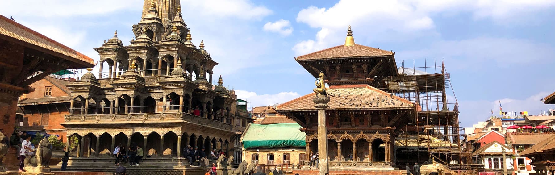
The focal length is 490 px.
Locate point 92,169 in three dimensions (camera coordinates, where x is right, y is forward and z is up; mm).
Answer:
(-13475, 35571, -5969)

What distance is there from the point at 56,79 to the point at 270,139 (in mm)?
23802

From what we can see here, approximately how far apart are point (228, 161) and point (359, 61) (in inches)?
551

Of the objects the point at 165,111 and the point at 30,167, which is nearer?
the point at 30,167

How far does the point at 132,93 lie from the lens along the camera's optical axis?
126 ft

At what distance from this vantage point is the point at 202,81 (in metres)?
41.3

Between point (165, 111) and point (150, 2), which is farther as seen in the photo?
point (150, 2)

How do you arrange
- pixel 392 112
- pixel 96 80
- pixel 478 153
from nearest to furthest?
pixel 392 112 → pixel 96 80 → pixel 478 153

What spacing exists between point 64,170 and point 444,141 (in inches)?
1319

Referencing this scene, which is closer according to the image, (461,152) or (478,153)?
(461,152)

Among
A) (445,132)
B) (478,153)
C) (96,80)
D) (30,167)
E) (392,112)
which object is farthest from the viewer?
(478,153)

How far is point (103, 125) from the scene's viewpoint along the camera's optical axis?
37322 millimetres

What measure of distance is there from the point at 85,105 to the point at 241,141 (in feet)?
69.9

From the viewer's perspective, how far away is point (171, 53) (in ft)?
133

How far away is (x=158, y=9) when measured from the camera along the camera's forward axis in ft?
150

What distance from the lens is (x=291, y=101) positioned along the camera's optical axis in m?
36.8

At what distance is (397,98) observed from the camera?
3458cm

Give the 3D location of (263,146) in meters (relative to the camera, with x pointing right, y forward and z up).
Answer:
(-1.52, 52.96, -6.38)

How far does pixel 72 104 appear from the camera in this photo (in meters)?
39.6

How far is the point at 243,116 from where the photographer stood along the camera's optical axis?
75.9 meters

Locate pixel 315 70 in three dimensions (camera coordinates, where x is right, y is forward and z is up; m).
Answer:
(3.13, 40.26, 1.37)

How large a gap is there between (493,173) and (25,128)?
48439 millimetres

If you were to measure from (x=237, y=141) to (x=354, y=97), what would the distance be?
39625 mm
